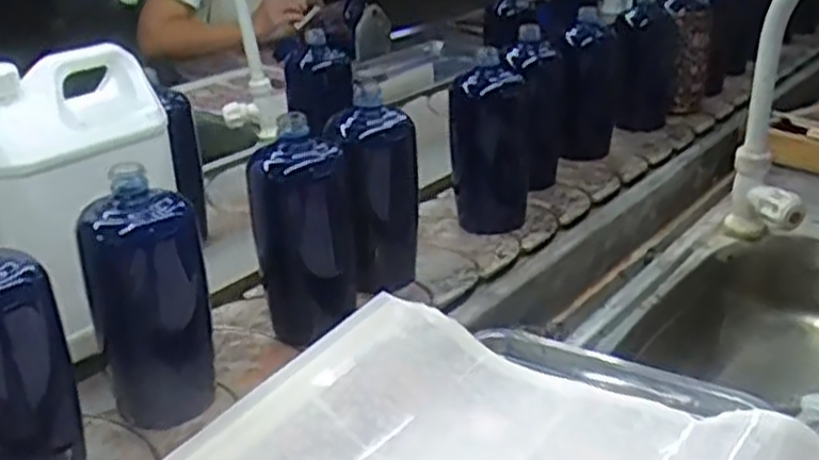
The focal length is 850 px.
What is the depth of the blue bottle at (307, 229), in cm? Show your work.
Endpoints: (288, 111), (315, 341)
Real size ~ 19.9 cm
Size in pixels = sqrt((315 - 288)**2 + (341 - 111)**2) = 232 px
Distance from the camera = focal length * real size / size in pixels = 850 * 19.9 / 232 = 72.9 cm
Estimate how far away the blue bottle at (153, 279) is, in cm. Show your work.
Endpoints: (124, 162), (169, 427)
Real size ~ 19.9 cm
Size in pixels = sqrt((169 - 124)**2 + (427 - 162)**2) = 269 px
Distance from the camera = focal length * real size / size in pixels = 850 * 19.9 / 269 = 62.9 cm
